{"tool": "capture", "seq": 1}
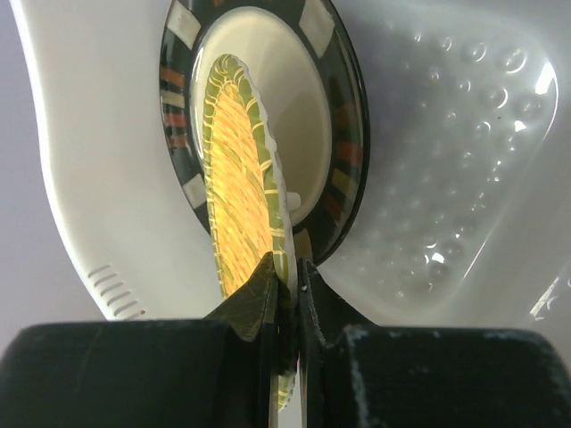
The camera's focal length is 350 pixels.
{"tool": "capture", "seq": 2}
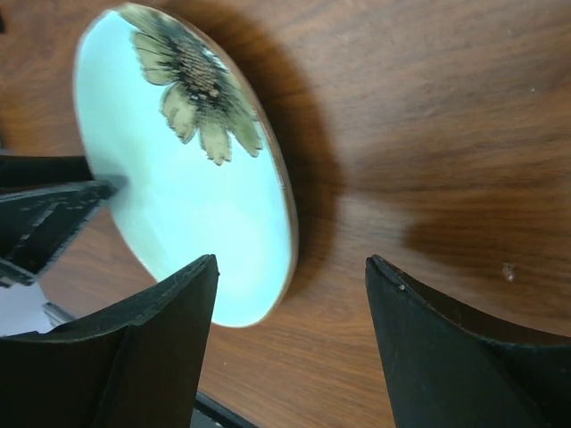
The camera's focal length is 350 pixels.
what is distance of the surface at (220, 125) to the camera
Approximately 18.4 cm.
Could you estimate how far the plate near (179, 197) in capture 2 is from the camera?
Its depth is about 24.1 cm.
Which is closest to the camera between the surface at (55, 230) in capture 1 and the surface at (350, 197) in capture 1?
The surface at (350, 197) in capture 1 is closer.
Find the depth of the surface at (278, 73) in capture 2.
I'd estimate 16.1 cm.
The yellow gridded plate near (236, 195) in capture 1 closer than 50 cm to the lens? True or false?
True
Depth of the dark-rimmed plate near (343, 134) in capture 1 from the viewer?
The camera is 19.2 cm from the dark-rimmed plate near (343, 134) in capture 1.
